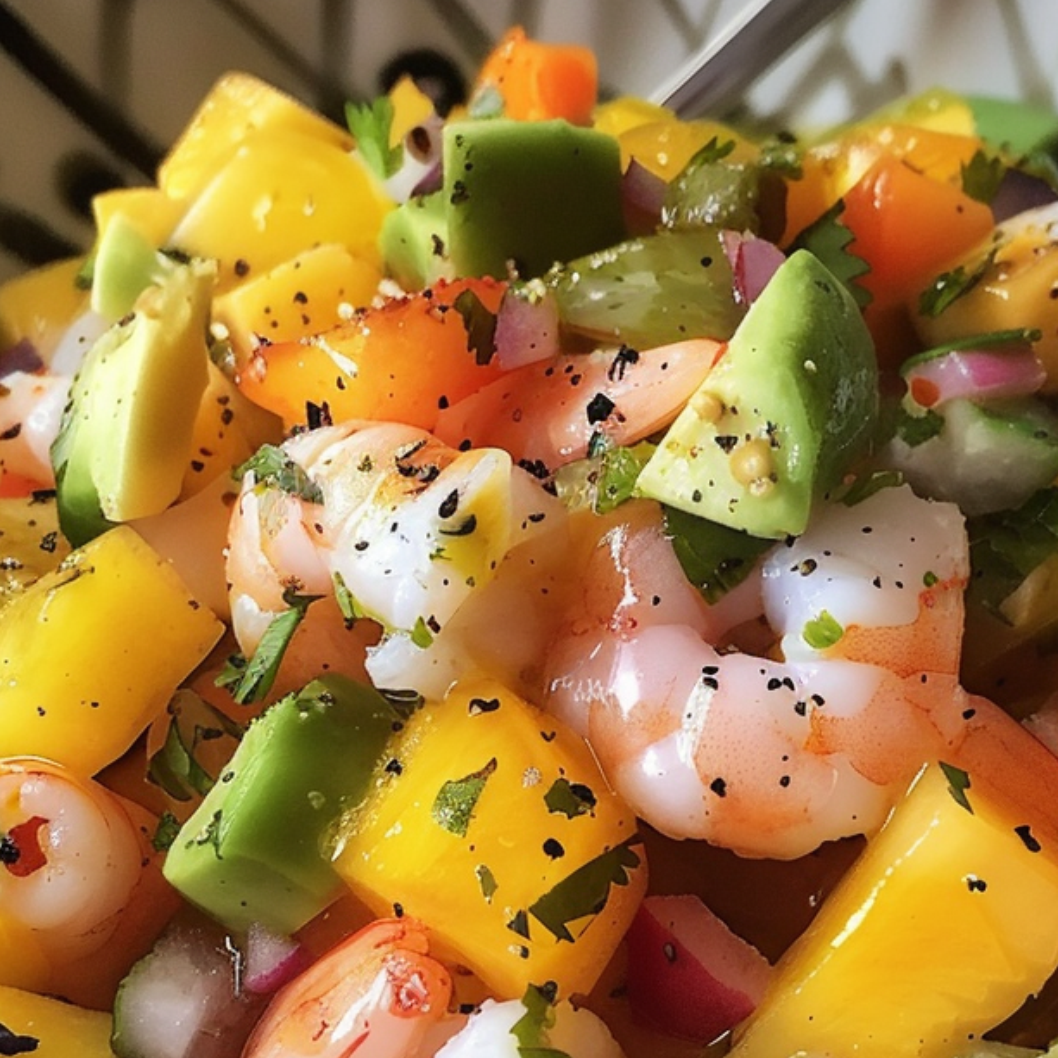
the mango cube at [497, 843] z distance from camera: 24 cm
true distance the mango cube at [497, 843] to the yellow mango chunk at [874, 979]: 4 cm
the yellow mango chunk at [874, 979] camera distance: 25 cm
straight-line distance the spot at pixel [539, 534] to the spot at pixel [556, 705]: 2 cm
the spot at pixel [629, 938] → the spot at pixel [478, 1051] length: 3 cm
